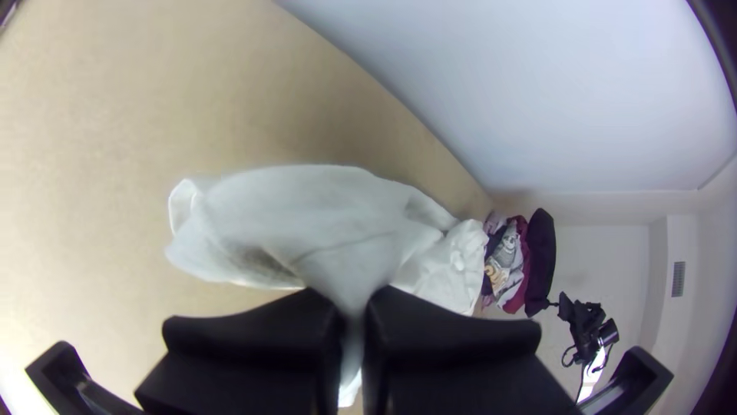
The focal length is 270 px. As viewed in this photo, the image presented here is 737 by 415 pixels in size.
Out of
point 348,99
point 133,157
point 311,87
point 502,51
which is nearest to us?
point 133,157

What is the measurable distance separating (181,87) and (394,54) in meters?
0.366

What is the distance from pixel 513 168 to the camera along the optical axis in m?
0.782

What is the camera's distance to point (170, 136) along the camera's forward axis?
0.146m

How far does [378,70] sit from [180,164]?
0.408 m

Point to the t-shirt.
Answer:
(308, 215)

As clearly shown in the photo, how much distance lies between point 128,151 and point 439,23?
41.5cm

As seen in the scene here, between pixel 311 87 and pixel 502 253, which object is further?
pixel 502 253

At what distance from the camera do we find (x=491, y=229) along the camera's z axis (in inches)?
28.83

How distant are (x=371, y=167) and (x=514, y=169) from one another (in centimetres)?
73.3

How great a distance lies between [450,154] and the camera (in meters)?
0.524

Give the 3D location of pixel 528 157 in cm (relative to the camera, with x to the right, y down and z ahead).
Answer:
(55.7, -17.3, 67.8)

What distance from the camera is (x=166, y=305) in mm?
141

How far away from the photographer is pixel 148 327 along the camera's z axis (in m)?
0.128

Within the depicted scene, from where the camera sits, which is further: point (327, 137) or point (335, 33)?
point (335, 33)

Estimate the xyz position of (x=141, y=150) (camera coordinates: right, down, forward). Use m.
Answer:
(-0.136, -0.041, 0.130)

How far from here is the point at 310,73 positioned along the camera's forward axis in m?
0.241

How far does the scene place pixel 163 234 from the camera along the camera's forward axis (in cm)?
14.3
